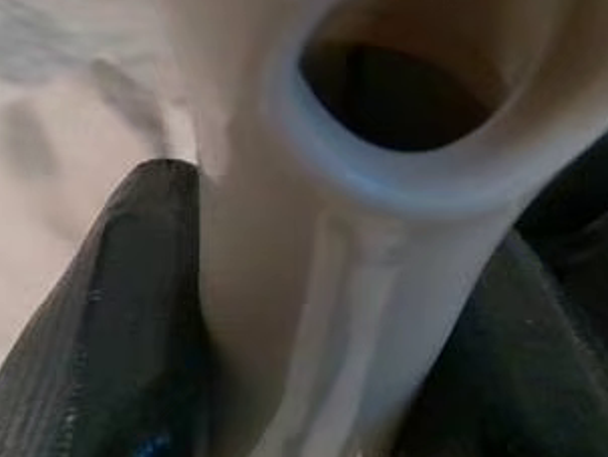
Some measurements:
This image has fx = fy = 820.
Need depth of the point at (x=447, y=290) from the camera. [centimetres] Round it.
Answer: Approx. 6 cm
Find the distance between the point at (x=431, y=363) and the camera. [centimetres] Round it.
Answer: Approx. 7 cm
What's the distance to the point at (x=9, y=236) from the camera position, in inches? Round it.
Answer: Approx. 36 in
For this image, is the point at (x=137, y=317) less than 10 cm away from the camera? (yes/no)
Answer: Yes
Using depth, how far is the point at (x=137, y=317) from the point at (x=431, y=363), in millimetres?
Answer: Approx. 25 mm
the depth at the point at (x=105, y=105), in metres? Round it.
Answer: Approx. 1.10 m
